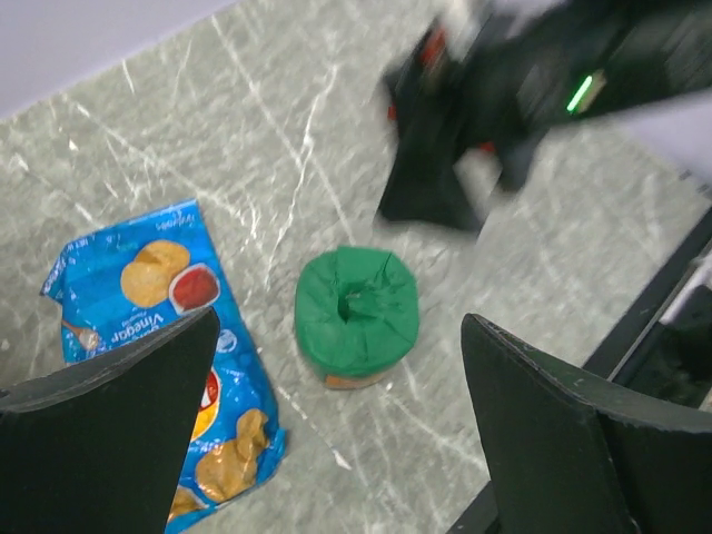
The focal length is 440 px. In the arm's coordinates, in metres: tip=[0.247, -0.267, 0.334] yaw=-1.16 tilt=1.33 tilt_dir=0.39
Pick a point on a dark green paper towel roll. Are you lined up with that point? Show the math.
Dark green paper towel roll: pixel (357, 319)
Spot straight below the gripper: (318, 424)
Error right in the image ≈ 0.027 m
Error up in the image ≈ 0.071 m
Image right, in the arm's axes = (cos(yaw), sin(yaw)) = (cos(-1.16), sin(-1.16)) = (0.399, -0.917)
Image up, in the arm's axes = (-sin(yaw), cos(yaw)) = (0.917, 0.399)
Move = error right × image right + error up × image up = 0.027 × (0.399, -0.917) + 0.071 × (0.917, 0.399) = (0.076, 0.004) m
Target = tip + move = (0.247, -0.267) + (0.076, 0.004) = (0.323, -0.263) m
Length of the move = √(0.076² + 0.004²) = 0.076 m
Lined up (within 0.02 m)? 0.076 ≥ 0.02, so no
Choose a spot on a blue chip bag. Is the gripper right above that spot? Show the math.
Blue chip bag: pixel (127, 278)
Spot straight below the gripper: (318, 424)
Error right in the image ≈ -0.210 m
Error up in the image ≈ 0.137 m
Image right, in the arm's axes = (cos(yaw), sin(yaw)) = (cos(-1.16), sin(-1.16)) = (0.399, -0.917)
Image up, in the arm's axes = (-sin(yaw), cos(yaw)) = (0.917, 0.399)
Move = error right × image right + error up × image up = -0.210 × (0.399, -0.917) + 0.137 × (0.917, 0.399) = (0.042, 0.247) m
Target = tip + move = (0.247, -0.267) + (0.042, 0.247) = (0.289, -0.020) m
Length of the move = √(0.042² + 0.247²) = 0.251 m
Lined up (within 0.02 m)? 0.251 ≥ 0.02, so no
